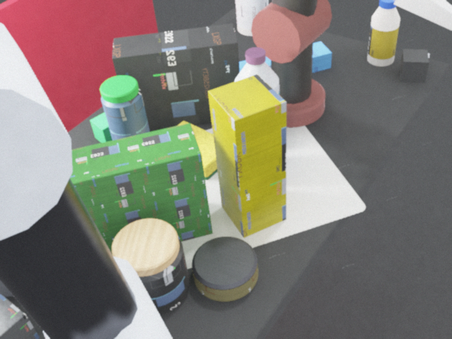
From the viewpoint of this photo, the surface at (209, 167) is 856 millimeters away.
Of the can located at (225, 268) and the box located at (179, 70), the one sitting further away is the box.
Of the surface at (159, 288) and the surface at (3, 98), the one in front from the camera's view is the surface at (3, 98).
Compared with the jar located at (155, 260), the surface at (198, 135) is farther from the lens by 266 millimeters.
